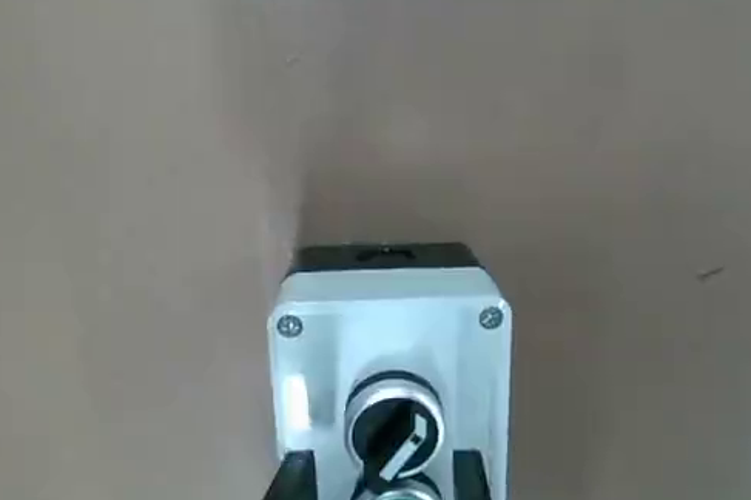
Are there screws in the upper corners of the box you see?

Yes, there are.

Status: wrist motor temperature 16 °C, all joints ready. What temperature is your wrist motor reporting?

My wrist motor is reporting 16 °C.

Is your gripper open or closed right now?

It is open.

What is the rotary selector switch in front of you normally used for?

It is normally turned by hand to choose between settings or to switch equipment on and off.

